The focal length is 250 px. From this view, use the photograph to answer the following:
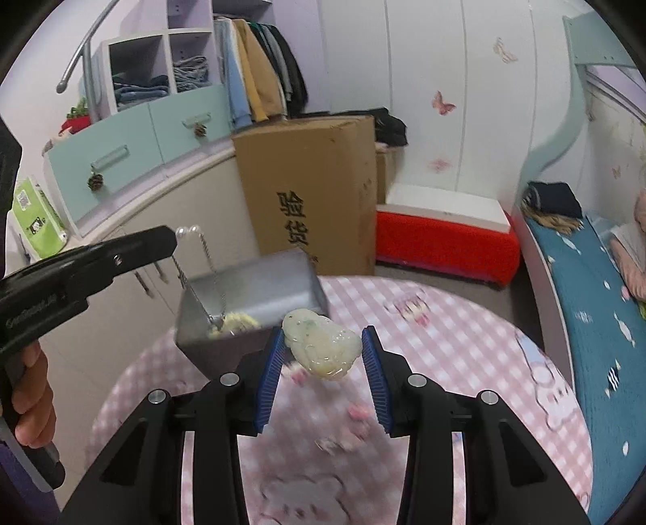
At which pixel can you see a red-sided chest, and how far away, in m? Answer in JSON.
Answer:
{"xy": [444, 238], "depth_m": 1.087}

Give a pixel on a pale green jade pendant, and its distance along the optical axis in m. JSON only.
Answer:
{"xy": [322, 349], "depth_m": 0.117}

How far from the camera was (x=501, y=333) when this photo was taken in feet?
0.745

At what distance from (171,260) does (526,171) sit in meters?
1.683

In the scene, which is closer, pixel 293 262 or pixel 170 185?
pixel 293 262

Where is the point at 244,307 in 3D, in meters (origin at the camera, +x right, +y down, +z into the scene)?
(-0.101, 0.046, 0.302)

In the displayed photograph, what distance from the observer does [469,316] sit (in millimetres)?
255

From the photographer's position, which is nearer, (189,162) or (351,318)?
(351,318)

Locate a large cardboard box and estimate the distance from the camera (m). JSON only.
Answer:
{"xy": [311, 190], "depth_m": 0.795}

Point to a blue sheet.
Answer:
(598,323)

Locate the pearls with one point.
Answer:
(188,232)

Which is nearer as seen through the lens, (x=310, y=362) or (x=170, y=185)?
(x=310, y=362)

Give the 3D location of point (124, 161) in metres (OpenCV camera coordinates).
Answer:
(-0.609, -0.333, 0.525)

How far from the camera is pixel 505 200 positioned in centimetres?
112.6

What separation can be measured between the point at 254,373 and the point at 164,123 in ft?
2.968

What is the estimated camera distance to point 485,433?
0.049m

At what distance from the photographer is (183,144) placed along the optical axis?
709mm

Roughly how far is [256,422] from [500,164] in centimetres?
150.7

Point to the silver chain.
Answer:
[202, 279]

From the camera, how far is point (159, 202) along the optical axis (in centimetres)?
61.0

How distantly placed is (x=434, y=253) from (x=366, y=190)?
52.5 cm

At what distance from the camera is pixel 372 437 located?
17.4cm

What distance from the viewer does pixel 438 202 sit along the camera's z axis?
3.733ft
